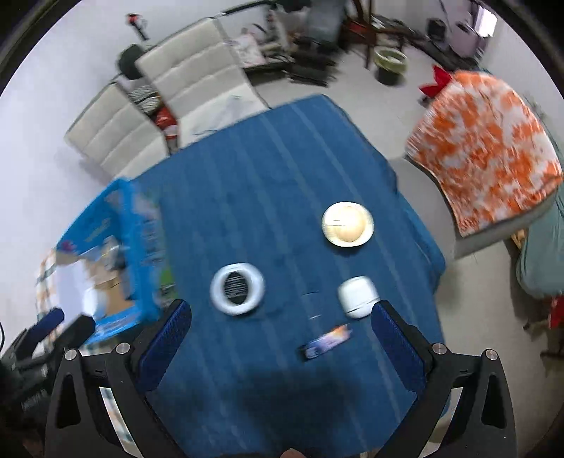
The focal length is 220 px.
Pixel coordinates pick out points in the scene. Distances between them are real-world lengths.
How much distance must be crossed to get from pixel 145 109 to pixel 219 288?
156.2 cm

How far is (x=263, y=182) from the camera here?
0.358 m

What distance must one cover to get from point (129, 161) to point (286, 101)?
1.093 meters

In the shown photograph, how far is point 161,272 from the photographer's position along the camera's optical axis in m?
0.309

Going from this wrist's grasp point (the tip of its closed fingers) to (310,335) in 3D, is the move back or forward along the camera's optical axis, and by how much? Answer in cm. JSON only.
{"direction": "forward", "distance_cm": 16.2}

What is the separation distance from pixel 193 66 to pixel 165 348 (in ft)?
3.471

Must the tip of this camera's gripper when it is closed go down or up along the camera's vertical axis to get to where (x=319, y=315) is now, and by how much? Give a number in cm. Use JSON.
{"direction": "down", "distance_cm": 7.4}

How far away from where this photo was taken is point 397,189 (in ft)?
1.893

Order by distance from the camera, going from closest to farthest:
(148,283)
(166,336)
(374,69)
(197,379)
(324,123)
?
(166,336)
(148,283)
(197,379)
(324,123)
(374,69)

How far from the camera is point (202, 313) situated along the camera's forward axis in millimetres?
326

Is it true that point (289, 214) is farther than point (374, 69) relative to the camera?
No

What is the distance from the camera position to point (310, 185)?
1.122ft

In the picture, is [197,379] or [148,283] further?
[197,379]

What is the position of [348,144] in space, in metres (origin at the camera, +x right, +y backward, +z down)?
(0.120, -0.348, -0.168)

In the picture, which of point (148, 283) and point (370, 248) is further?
point (370, 248)

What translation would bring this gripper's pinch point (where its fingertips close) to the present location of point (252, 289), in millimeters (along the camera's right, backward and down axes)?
(-42, -175, 36)

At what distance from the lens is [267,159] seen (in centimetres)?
36.8

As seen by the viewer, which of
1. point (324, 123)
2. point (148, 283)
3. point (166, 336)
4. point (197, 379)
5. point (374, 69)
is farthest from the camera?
point (374, 69)

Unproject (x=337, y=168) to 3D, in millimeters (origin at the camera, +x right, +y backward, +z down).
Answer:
(95, -341, -117)

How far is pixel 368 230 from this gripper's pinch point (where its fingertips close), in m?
0.207

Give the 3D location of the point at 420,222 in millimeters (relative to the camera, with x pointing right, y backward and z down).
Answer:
(418, -553, -50)

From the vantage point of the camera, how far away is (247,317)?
1.027 ft

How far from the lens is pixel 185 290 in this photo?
0.339 meters

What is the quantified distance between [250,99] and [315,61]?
76.6cm

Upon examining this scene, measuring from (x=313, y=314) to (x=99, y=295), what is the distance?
449 mm

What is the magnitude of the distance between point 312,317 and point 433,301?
0.195m

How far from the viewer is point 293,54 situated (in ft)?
3.694
